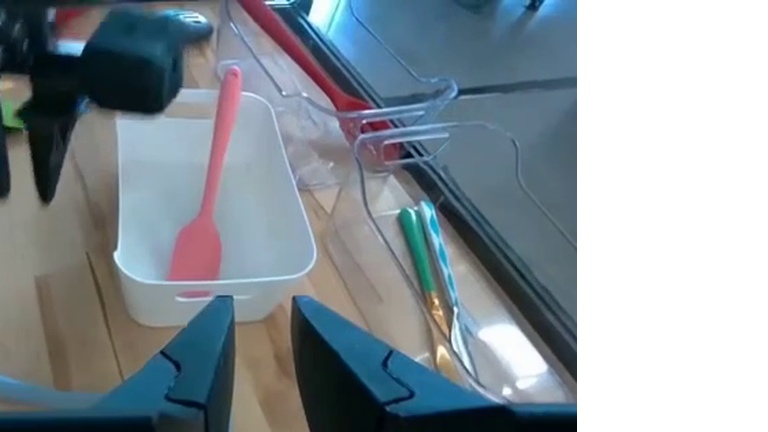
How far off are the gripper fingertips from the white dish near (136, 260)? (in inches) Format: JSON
{"value_in": 11}
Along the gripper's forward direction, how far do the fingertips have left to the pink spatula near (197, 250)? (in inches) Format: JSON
{"value_in": 9}
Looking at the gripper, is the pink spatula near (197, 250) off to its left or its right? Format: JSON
{"value": "left"}
